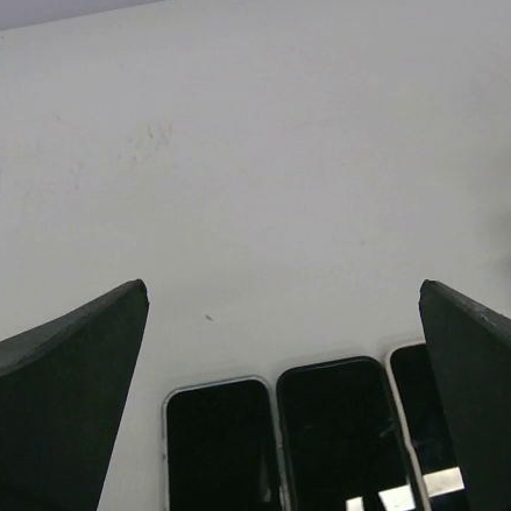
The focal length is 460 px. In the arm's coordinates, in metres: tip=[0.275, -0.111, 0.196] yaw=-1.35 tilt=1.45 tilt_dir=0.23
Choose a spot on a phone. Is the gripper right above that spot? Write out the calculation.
Phone: pixel (346, 455)
Going straight down, the gripper lands at: (300, 409)
Gap right in the picture ≈ 0.029 m
Gap up in the picture ≈ -0.028 m
Picture right, in the arm's axes = (cos(yaw), sin(yaw)) = (cos(-1.35), sin(-1.35)) = (0.219, -0.976)
Picture up, in the arm's axes = (-sin(yaw), cos(yaw)) = (0.976, 0.219)
Move = gap right × picture right + gap up × picture up = 0.029 × (0.219, -0.976) + (-0.028) × (0.976, 0.219) = (-0.021, -0.034) m
New position = tip + move = (0.275, -0.111) + (-0.021, -0.034) = (0.254, -0.145) m
Distance to move = √((-0.021)² + (-0.034)²) = 0.040 m
Lined up (within 0.02 m)? 0.040 ≥ 0.02, so no
